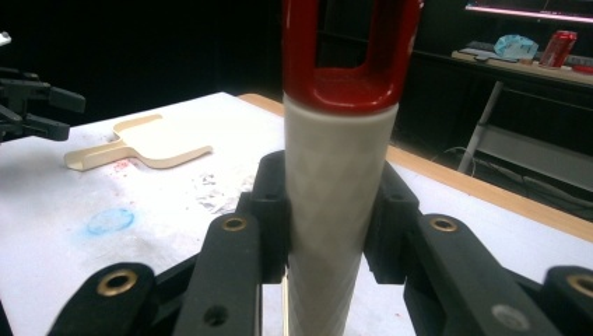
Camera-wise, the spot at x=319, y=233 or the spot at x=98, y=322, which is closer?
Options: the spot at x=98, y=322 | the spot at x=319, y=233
the spot at x=98, y=322
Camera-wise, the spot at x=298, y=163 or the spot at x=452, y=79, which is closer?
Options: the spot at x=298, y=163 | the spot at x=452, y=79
the spot at x=298, y=163
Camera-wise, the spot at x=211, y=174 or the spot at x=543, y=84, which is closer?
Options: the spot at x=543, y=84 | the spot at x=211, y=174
the spot at x=211, y=174
